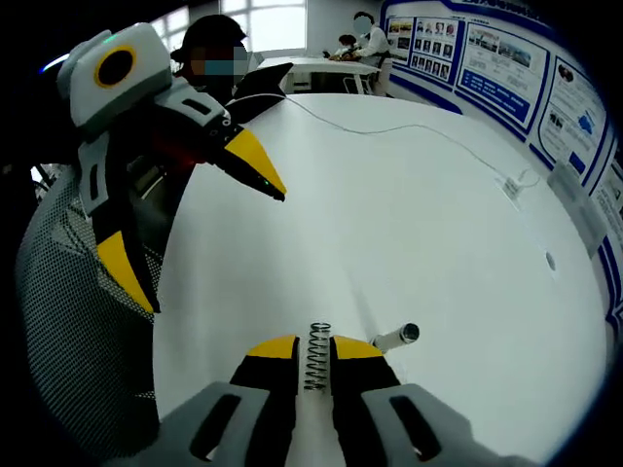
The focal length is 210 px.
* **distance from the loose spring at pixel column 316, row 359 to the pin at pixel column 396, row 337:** 2.6 inches
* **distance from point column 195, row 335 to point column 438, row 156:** 18.0 inches
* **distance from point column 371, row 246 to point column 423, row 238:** 2.6 inches
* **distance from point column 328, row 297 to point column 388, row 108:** 22.3 inches
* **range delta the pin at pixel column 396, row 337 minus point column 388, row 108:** -14.8 inches
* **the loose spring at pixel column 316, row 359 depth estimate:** 5.3 inches
